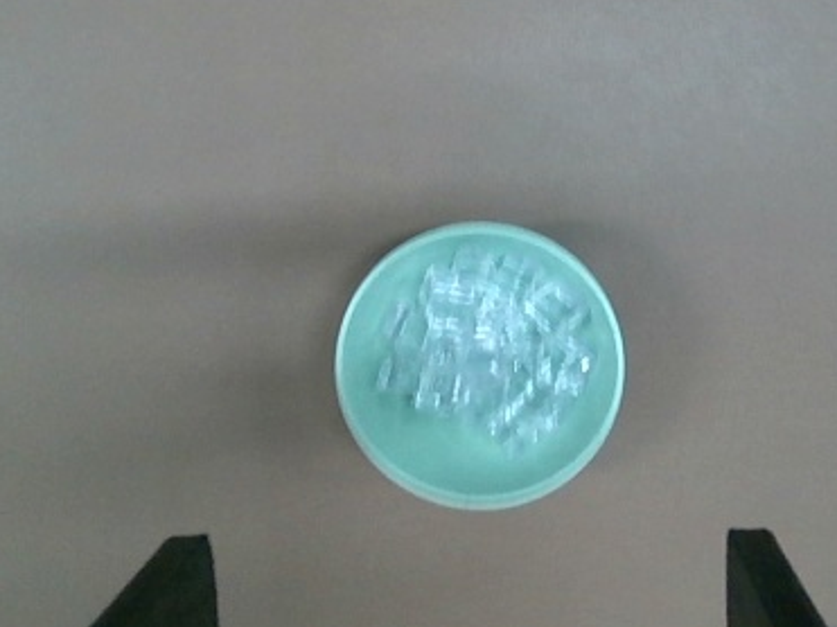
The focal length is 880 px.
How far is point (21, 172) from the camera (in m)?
0.449
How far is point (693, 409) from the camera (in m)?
0.462
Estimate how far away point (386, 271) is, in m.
0.408
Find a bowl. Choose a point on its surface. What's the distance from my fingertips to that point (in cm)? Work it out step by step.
Where the fingertips would meet: pixel (471, 549), depth ≈ 16.4 cm
Bowl: pixel (445, 463), depth ≈ 43.3 cm
Ahead = object depth − fingertip depth = 43.3 − 16.4 = 26.9 cm
Right of the fingertips ≈ -3.0 cm
Down from the fingertips ≈ 5.5 cm
Straight-line distance = √(ahead² + right² + down²) = √(26.9² + (-3.0)² + 5.5²) = 27.6 cm
